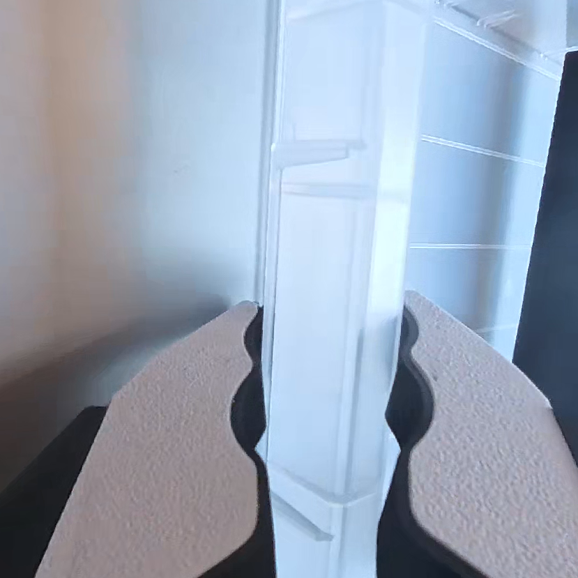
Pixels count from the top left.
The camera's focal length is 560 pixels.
For the point at x=459, y=113 versus the point at x=491, y=546, closer to the camera is the point at x=491, y=546.
Looking at the point at x=503, y=330 and the point at x=472, y=19, the camera sits closer to the point at x=472, y=19.
Measured point to point, the point at x=472, y=19 and the point at x=459, y=113 are 3cm apart.
